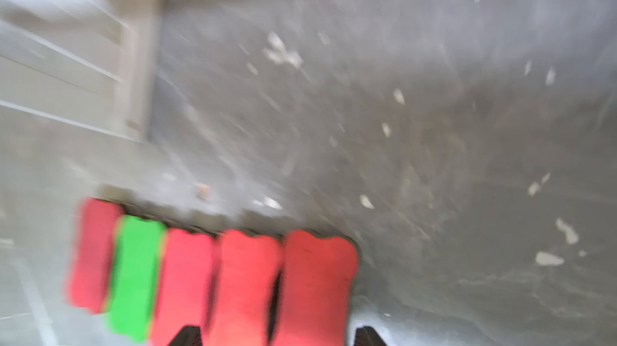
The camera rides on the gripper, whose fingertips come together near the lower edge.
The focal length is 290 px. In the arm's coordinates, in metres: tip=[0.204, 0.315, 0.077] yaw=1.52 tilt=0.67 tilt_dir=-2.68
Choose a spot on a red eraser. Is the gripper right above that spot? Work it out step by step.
Red eraser: pixel (319, 260)
Going straight down, the gripper lands at: (310, 298)
Error right in the picture: about 0.004 m
Error up in the picture: about 0.017 m
Picture right, in the arm's axes = (cos(yaw), sin(yaw)) = (cos(1.52), sin(1.52)) = (0.051, 0.999)
Picture up, in the arm's axes = (-sin(yaw), cos(yaw)) = (-0.999, 0.051)
Move = error right * picture right + error up * picture up = 0.004 * (0.051, 0.999) + 0.017 * (-0.999, 0.051) = (-0.017, 0.005) m
New position = tip + move = (0.204, 0.315) + (-0.017, 0.005) = (0.187, 0.320) m
Length of the move = sqrt((-0.017)^2 + 0.005^2) = 0.018 m
Lined up (within 0.02 m)? 0.018 < 0.02, so yes
